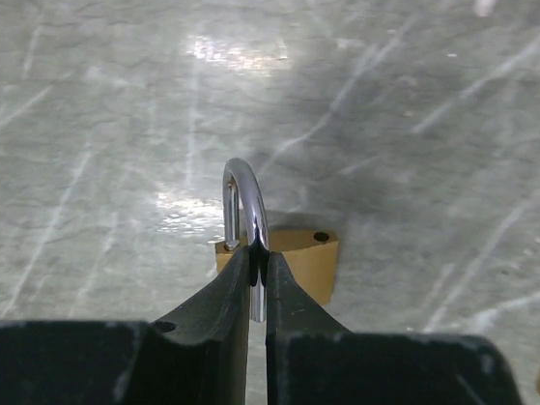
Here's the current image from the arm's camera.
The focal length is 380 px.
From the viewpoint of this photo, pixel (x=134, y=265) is 24 centimeters away.
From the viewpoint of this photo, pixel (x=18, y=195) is 23 centimeters away.
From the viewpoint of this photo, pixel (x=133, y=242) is 24 centimeters away.
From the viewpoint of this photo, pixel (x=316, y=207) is 22 centimeters away.
